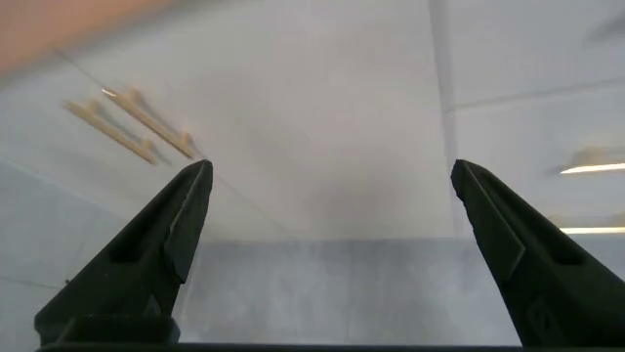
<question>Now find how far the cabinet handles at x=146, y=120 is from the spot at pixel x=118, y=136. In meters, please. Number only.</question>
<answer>0.075</answer>
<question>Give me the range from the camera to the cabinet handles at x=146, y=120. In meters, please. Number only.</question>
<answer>0.422</answer>
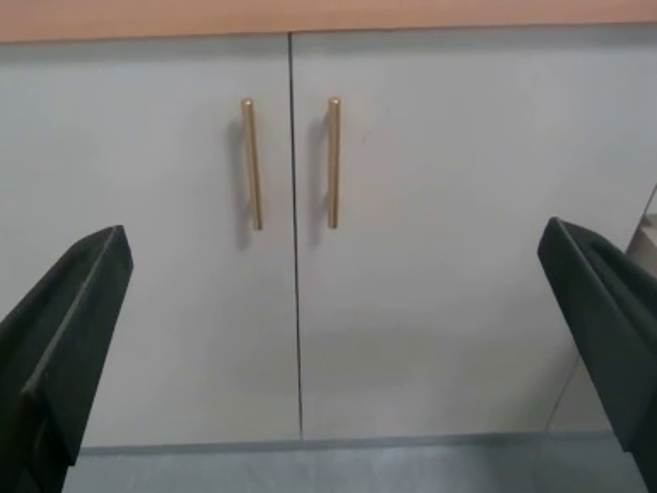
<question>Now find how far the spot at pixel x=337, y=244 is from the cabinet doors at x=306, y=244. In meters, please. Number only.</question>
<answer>0.036</answer>
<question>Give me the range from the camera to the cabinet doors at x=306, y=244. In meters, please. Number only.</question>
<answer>0.652</answer>
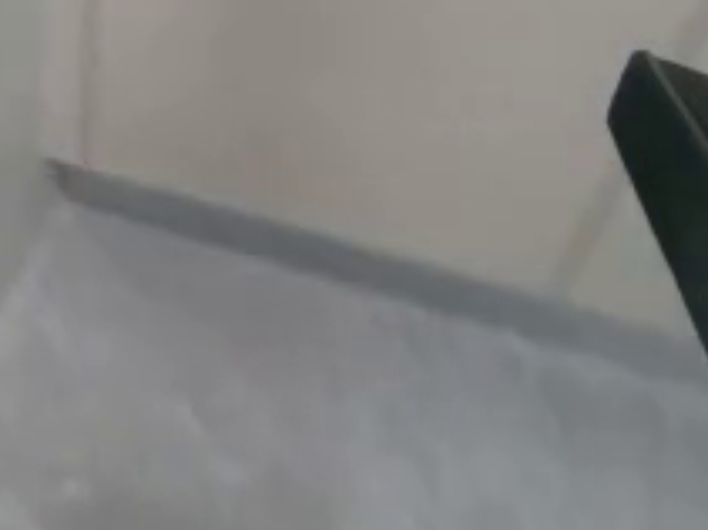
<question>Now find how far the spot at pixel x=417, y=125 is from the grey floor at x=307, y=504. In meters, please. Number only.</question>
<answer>0.322</answer>
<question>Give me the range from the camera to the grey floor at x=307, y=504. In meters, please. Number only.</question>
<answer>0.919</answer>
